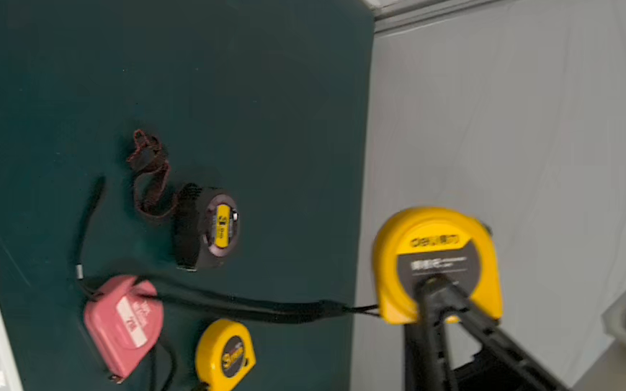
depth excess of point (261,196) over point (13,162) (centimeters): 21.8
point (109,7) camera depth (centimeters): 34.5
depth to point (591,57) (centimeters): 65.6
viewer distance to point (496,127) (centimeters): 67.8
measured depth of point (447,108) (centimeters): 70.3
